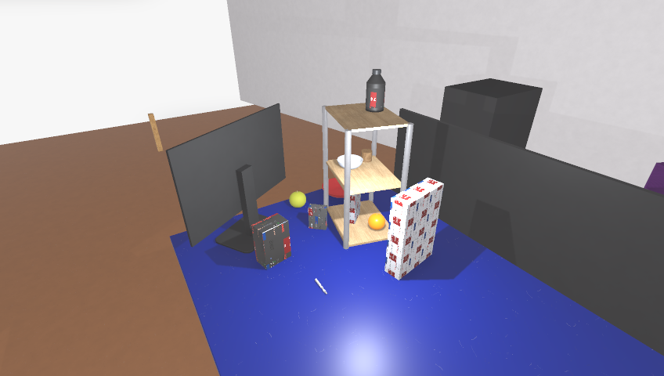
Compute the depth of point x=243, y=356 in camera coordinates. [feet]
Around 2.8 feet
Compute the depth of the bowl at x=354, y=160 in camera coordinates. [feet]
Around 4.3 feet
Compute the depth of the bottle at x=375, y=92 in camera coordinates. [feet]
Around 3.7 feet
